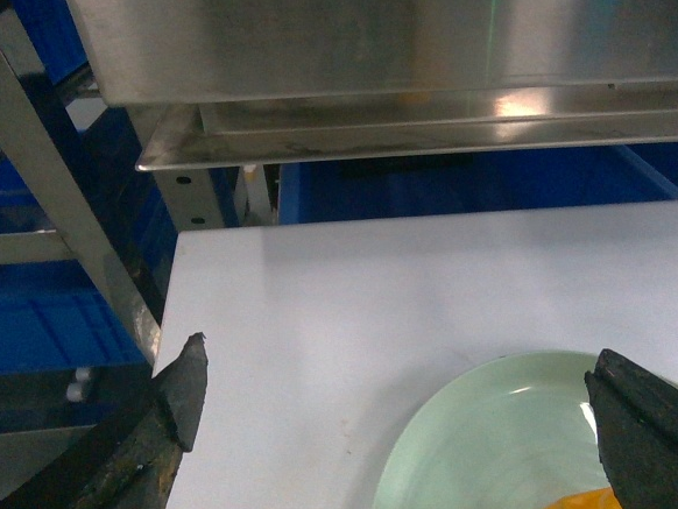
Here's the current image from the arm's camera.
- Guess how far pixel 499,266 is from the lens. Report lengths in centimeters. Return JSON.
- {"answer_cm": 29.2}
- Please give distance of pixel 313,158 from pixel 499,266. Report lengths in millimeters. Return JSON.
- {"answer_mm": 135}
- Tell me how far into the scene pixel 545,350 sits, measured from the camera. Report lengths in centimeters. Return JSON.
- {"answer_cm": 22.9}
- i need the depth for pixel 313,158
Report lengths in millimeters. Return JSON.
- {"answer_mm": 242}
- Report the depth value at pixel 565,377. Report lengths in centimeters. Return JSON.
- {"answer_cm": 23.0}
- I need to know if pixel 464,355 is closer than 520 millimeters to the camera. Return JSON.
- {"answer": true}
